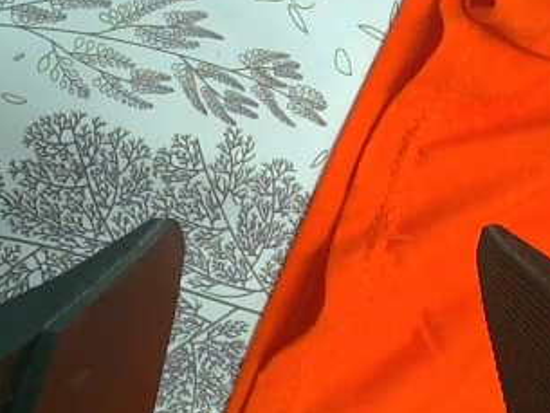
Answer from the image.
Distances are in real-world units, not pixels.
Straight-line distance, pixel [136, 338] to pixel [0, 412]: 5 centimeters.
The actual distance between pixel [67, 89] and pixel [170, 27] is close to 3 centimeters.
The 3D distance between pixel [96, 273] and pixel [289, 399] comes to 13 centimeters.
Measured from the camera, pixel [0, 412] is 8 centimeters away.
